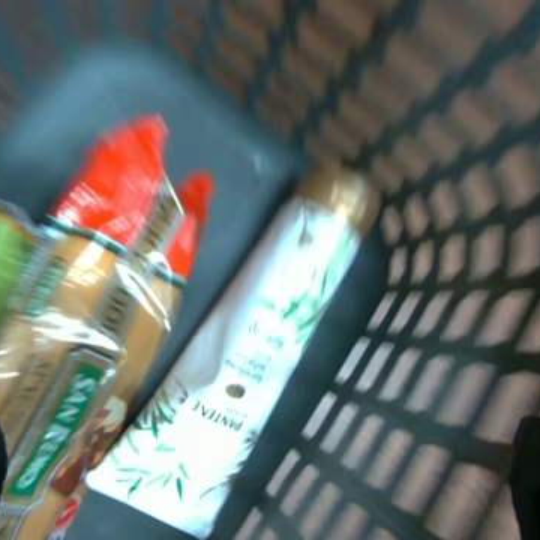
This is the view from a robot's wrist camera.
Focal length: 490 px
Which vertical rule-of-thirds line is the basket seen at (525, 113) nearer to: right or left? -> Right.
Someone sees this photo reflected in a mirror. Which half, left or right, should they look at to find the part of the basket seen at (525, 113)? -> Left.
